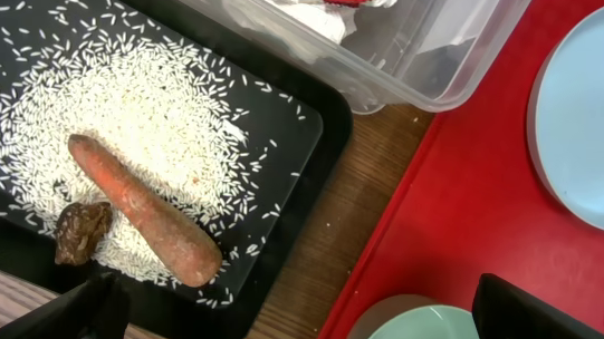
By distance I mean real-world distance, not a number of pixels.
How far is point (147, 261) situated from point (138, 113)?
0.337 ft

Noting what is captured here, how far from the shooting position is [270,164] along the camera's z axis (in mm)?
261

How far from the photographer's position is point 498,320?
0.276 ft

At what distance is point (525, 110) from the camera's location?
0.953 ft

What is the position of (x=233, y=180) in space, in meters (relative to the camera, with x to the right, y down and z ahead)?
(-0.048, 0.007, 0.257)

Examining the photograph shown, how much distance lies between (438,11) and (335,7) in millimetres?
82

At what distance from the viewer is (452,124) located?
0.282 m

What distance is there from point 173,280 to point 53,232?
0.086m

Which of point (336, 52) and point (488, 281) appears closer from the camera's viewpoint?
point (488, 281)

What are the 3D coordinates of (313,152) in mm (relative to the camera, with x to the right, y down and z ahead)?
(8, -13, 264)

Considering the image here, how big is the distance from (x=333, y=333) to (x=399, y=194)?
0.392ft

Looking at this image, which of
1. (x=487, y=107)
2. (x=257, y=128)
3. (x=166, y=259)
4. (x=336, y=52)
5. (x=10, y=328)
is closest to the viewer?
(x=10, y=328)

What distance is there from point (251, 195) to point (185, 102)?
0.079 meters

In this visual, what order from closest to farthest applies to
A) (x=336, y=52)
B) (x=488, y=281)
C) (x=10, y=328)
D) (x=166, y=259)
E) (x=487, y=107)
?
1. (x=10, y=328)
2. (x=488, y=281)
3. (x=336, y=52)
4. (x=166, y=259)
5. (x=487, y=107)

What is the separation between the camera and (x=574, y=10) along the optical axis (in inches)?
11.35

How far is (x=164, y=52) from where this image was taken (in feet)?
0.796

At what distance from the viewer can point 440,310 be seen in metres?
0.285

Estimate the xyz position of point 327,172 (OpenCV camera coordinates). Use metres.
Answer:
(0.017, 0.002, 0.237)

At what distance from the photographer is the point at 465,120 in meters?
0.283

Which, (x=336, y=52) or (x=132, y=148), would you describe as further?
(x=132, y=148)

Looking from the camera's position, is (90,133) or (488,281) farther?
(90,133)

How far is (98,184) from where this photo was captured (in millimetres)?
229

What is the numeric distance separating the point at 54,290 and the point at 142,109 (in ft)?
0.402
